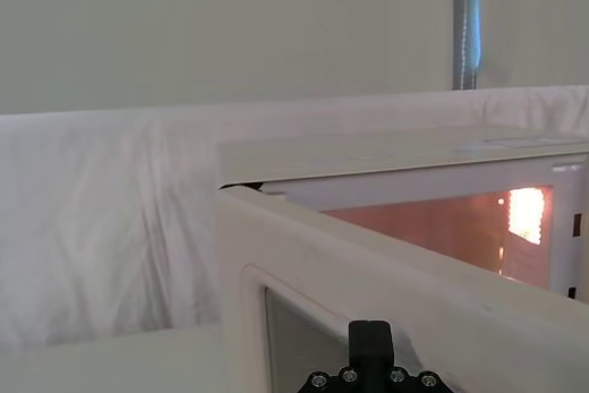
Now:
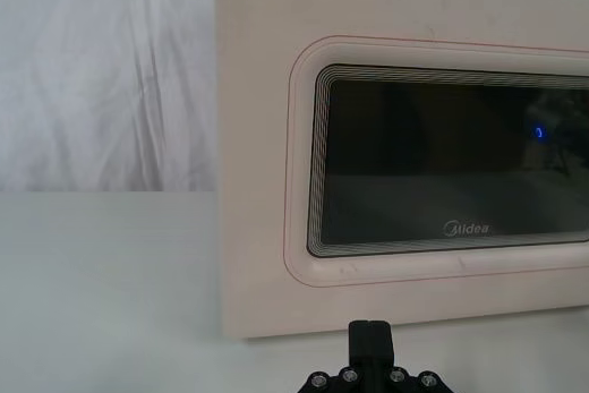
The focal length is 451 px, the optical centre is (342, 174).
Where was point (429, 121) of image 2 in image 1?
hidden
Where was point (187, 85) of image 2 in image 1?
[188, 230]
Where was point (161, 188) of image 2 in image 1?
[171, 323]
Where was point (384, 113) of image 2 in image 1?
hidden
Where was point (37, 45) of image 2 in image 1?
[59, 215]
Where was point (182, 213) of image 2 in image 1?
[194, 350]
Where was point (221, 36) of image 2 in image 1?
[228, 249]
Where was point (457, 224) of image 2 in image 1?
hidden
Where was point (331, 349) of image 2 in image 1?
out of view
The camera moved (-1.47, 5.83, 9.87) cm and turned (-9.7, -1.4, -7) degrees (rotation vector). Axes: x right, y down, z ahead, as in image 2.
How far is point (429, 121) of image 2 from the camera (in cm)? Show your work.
In image 1: hidden, so can't triangulate
Depth by eye ≈ 28.0 cm
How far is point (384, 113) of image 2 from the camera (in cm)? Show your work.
In image 1: hidden, so can't triangulate
Depth by eye ≈ 27.0 cm
